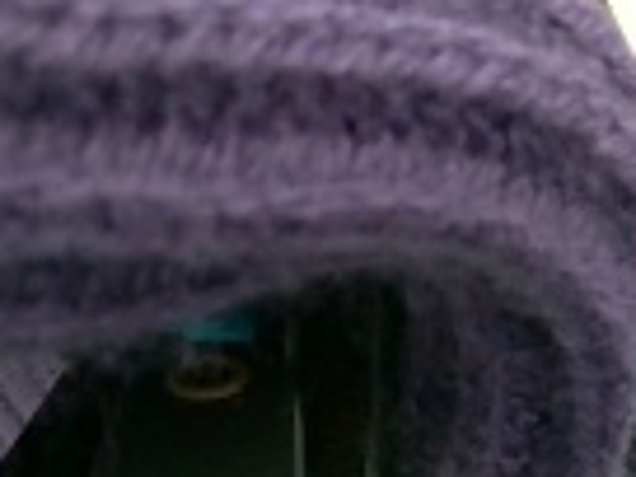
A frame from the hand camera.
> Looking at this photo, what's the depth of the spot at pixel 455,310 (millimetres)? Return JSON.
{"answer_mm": 79}
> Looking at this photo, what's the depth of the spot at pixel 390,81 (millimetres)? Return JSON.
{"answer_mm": 68}
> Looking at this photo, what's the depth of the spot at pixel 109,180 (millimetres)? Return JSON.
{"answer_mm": 61}
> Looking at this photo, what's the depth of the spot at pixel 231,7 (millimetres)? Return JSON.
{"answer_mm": 64}
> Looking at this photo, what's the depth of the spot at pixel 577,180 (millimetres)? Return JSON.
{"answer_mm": 75}
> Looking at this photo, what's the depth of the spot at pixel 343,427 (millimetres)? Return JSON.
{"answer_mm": 85}
